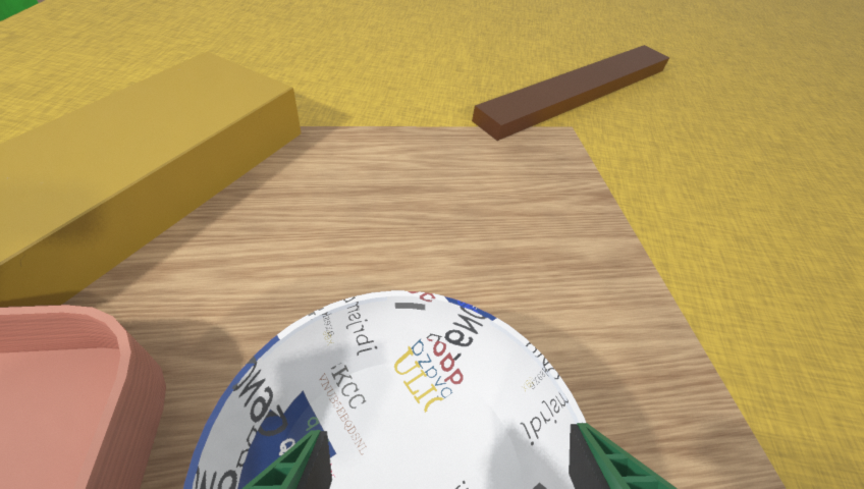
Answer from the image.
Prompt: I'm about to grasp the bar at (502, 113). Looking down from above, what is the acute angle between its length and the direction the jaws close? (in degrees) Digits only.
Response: 36

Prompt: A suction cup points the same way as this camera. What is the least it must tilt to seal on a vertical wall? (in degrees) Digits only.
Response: 50

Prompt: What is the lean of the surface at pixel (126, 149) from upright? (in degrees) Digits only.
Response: 90

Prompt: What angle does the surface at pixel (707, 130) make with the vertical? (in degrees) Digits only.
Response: 90

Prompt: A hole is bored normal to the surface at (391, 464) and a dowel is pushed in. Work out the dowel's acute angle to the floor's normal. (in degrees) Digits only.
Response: 0

